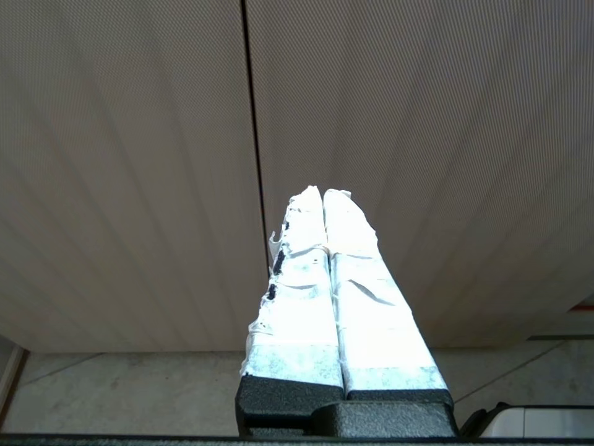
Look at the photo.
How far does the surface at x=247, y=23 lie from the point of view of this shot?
0.209m

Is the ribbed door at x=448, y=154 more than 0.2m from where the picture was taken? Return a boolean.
true

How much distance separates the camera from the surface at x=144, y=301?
0.502m

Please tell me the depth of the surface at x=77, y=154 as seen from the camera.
0.287m

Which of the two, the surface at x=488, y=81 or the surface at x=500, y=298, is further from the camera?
the surface at x=500, y=298

